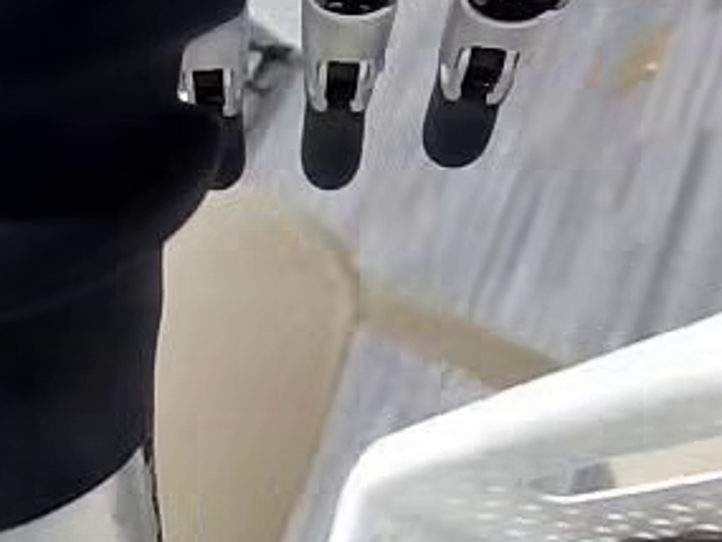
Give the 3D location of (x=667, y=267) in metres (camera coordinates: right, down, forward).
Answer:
(0.412, -0.002, 1.112)

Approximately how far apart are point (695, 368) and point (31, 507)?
23.3 centimetres

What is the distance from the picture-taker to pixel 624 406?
26.9 centimetres

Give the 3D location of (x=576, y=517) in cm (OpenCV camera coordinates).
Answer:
(9.1, 10.7, 33.7)

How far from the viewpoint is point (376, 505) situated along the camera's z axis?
15.02 inches

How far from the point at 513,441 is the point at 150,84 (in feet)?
0.911

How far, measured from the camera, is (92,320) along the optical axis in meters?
0.053

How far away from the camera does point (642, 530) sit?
0.321 m

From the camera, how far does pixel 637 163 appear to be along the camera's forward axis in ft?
4.253

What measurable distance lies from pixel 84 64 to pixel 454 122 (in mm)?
135

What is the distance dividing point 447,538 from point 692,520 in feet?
0.404

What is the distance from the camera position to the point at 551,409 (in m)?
0.290

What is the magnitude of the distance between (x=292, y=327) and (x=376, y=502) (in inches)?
4.01

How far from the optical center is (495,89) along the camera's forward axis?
0.167 m

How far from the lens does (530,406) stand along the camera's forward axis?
0.298m

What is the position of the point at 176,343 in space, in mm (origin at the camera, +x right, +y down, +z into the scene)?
(-101, 40, 408)

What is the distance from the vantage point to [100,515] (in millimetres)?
58
